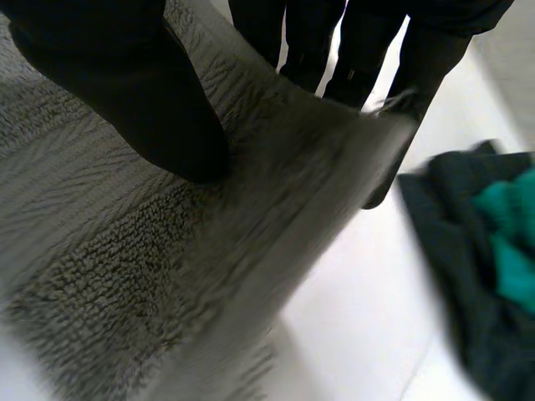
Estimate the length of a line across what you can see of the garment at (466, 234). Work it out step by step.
Actual size ≈ 16.9 cm
Opposite edges: (465, 153), (468, 372)
Size in pixels = √((468 − 465)² + (372 − 153)²) = 219 px
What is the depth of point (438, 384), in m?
0.237
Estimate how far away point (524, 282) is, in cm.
22.0
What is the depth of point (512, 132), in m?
0.538
